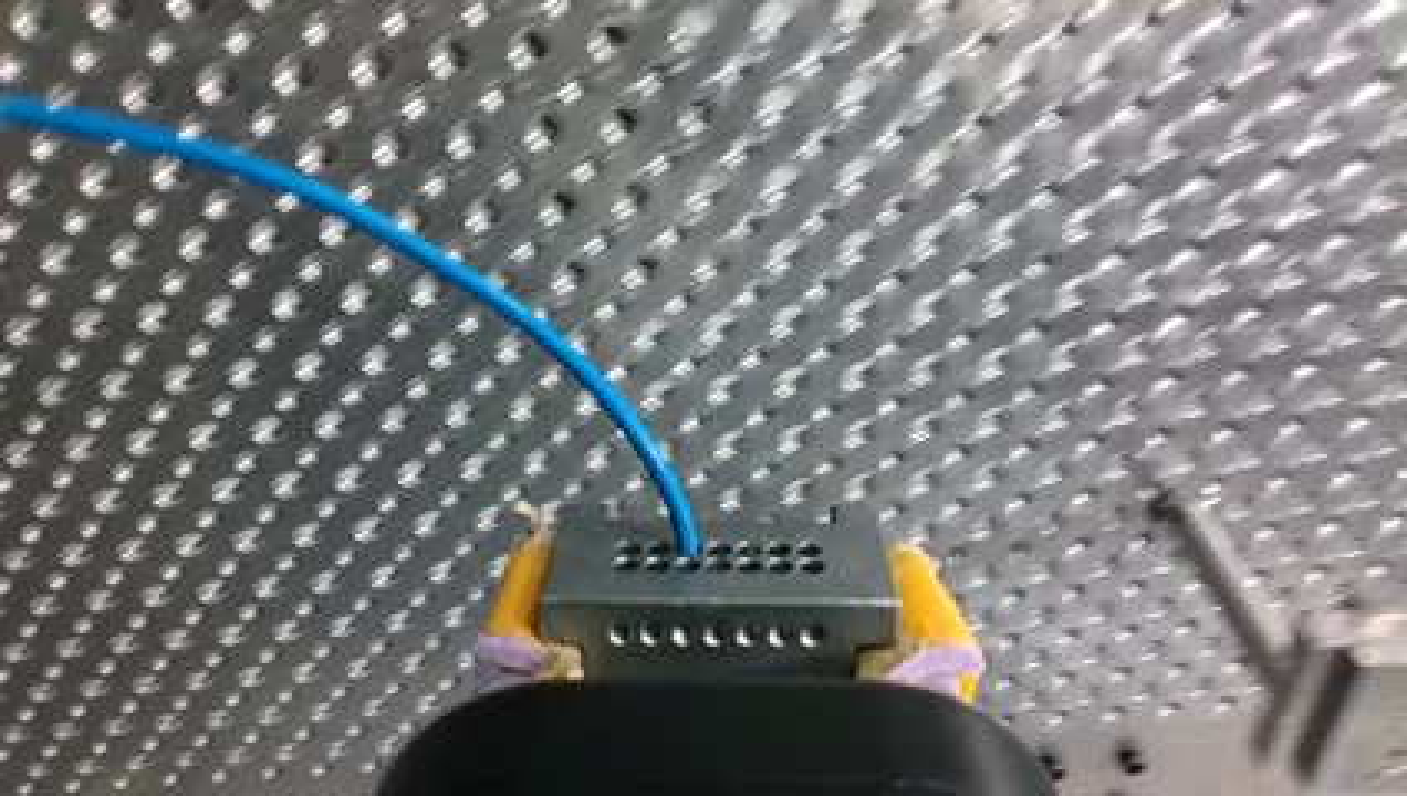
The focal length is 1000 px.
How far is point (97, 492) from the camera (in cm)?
32.1
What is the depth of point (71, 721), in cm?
37.6
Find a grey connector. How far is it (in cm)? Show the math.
Location: (715, 601)
Endpoints: (539, 592), (894, 592)
Size in pixels = 894 - 539 = 355 px
Actual size ≈ 4.1 cm
Distance = focal length * actual size / size in pixels = 1000 * 4.1 / 355 = 11.5 cm
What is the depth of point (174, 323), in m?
0.289
